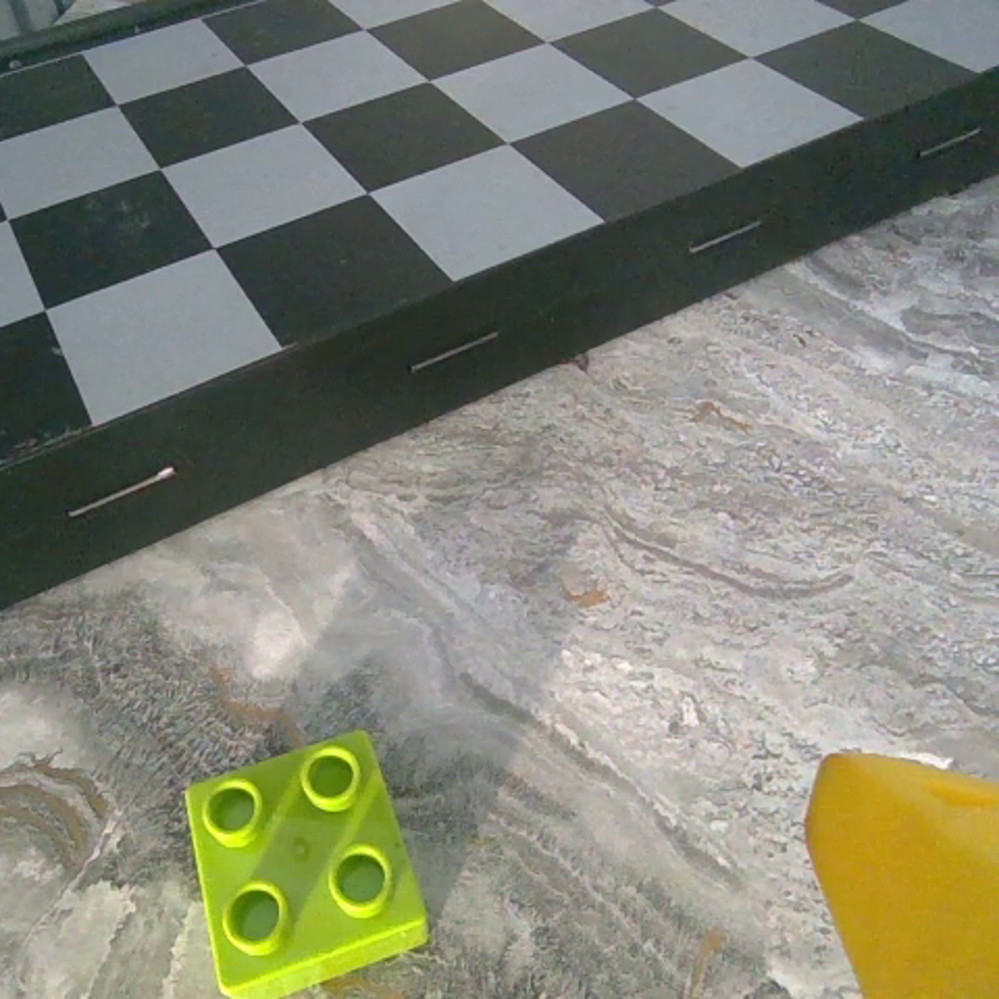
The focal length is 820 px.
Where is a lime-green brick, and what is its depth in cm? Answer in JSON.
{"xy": [309, 868], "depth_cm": 12.4}
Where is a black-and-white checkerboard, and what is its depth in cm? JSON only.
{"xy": [329, 188], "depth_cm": 20.1}
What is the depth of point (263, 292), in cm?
17.8
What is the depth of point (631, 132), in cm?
20.7
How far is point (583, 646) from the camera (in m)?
0.166
